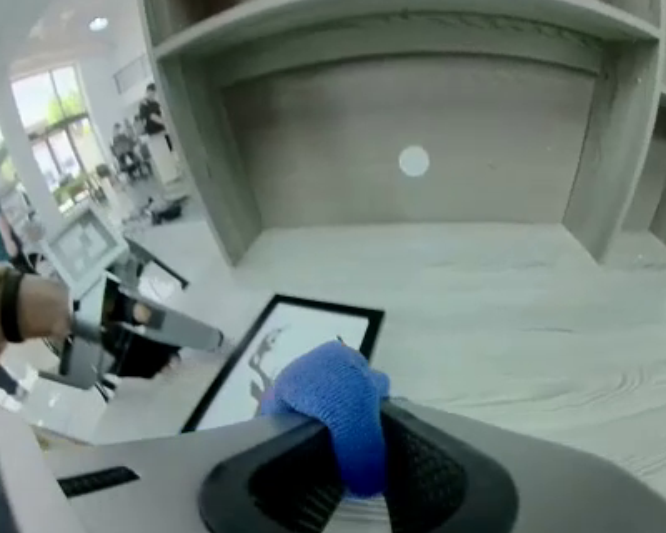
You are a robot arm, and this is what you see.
nearer to lens (the soft blue cloth at (330, 400) / the surface at (505, 278)) = soft blue cloth at (330, 400)
camera proximity the surface at (318, 229) vs the surface at (303, 422) = surface at (303, 422)
distance the soft blue cloth at (330, 400) to the surface at (505, 278) (centimetres) = 31.0
the surface at (418, 92)/the surface at (488, 475) farther from lens = surface at (418, 92)
the surface at (288, 420) to the surface at (488, 475) dist (centimetres) = 6.9
foreground pick, the surface at (288, 420) vs the surface at (422, 338) = surface at (288, 420)
